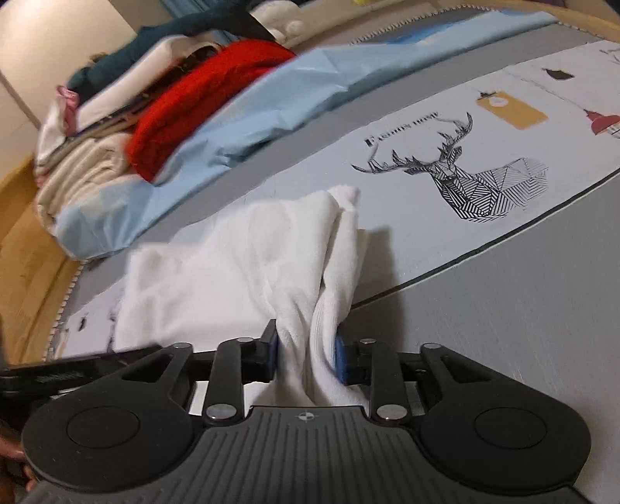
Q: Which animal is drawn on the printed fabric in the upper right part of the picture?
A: A deer with antlers
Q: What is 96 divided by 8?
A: 12
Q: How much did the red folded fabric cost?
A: The photo can't tell us what it cost.
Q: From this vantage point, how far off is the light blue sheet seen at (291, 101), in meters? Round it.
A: 0.58 meters.
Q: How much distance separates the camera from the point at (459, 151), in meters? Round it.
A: 0.29 meters.
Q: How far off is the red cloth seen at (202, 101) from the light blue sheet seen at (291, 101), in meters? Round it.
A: 0.23 meters.
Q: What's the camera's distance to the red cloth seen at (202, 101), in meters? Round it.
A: 0.62 meters.
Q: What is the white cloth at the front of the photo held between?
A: It is between the two black jaws of the gripper.
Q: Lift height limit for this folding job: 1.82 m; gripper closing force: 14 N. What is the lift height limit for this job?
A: 1.82 m
